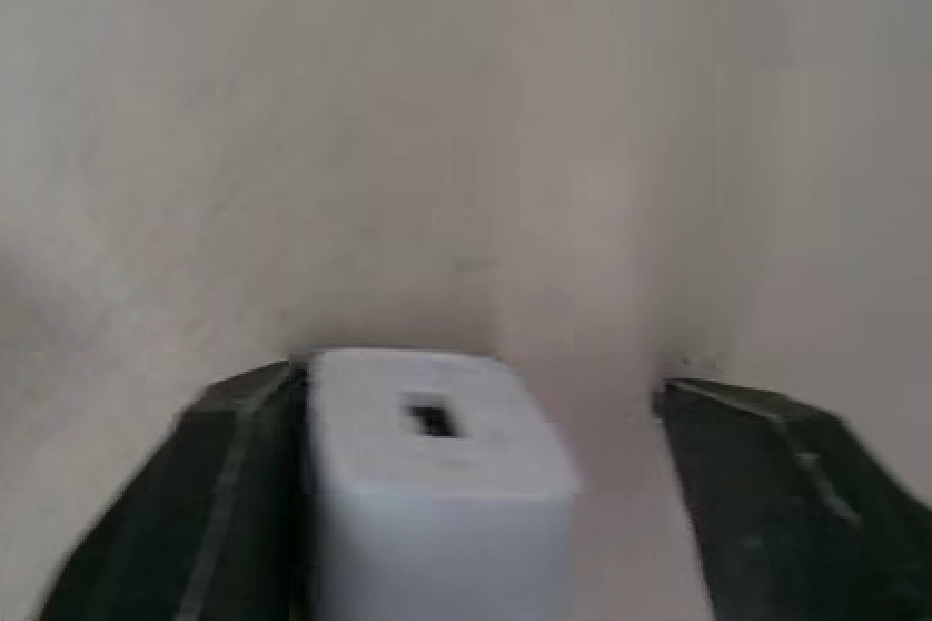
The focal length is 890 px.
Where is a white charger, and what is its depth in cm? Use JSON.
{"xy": [443, 472], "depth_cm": 8.0}
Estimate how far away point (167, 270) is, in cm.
10.2
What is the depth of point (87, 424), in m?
0.106
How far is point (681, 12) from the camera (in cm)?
9.7
